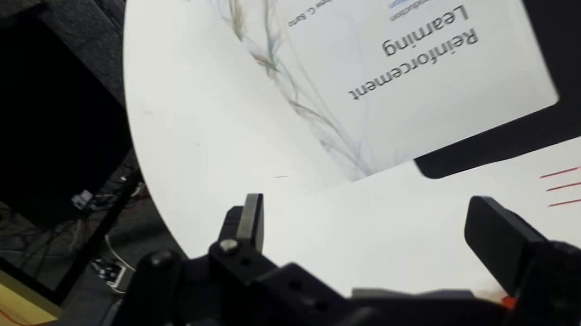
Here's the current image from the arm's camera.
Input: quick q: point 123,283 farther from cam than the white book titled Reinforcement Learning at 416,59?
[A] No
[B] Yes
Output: [B] Yes
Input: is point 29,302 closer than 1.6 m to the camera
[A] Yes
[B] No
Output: [A] Yes
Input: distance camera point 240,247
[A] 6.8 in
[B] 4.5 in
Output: [B] 4.5 in
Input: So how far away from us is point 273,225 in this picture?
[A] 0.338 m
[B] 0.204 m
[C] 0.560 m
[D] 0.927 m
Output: [C] 0.560 m
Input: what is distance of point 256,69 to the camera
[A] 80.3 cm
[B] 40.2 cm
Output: [B] 40.2 cm
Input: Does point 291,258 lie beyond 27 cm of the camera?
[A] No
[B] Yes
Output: [B] Yes
